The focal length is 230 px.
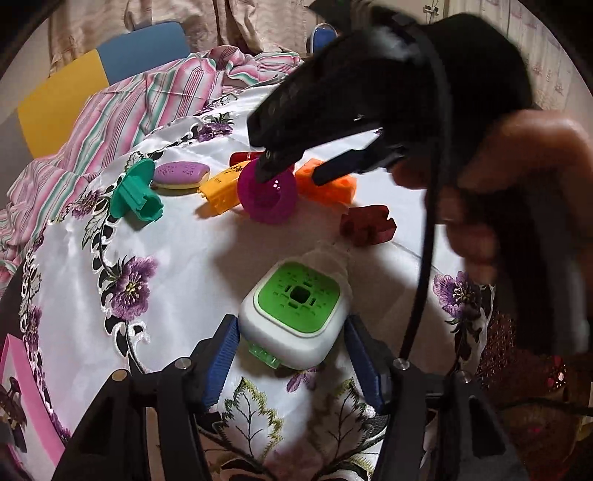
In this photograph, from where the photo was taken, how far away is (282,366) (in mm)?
127

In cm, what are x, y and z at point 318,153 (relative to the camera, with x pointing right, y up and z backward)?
(3.5, 13.5, -26.9)

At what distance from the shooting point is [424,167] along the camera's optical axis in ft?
0.269

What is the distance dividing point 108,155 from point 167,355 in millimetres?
568

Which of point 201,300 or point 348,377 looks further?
point 201,300

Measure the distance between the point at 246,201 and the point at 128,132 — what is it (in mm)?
512

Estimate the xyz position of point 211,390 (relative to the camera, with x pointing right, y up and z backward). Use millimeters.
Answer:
(-29, -48, -69)

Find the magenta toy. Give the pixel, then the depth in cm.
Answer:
(268,192), 18.0 cm

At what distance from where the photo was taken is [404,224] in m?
0.194

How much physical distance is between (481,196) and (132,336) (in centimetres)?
22.2

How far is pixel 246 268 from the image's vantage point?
17.1 centimetres

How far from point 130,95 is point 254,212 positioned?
602 mm

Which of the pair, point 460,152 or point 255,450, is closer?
point 460,152

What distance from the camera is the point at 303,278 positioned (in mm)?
118

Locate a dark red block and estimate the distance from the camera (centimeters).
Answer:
[367, 226], 17.5 centimeters

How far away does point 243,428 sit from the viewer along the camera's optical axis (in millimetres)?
104

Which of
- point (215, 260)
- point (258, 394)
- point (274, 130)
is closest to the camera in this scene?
point (274, 130)

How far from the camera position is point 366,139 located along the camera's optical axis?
299 millimetres

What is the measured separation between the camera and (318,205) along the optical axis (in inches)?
8.26

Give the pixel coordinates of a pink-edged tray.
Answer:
(22, 400)
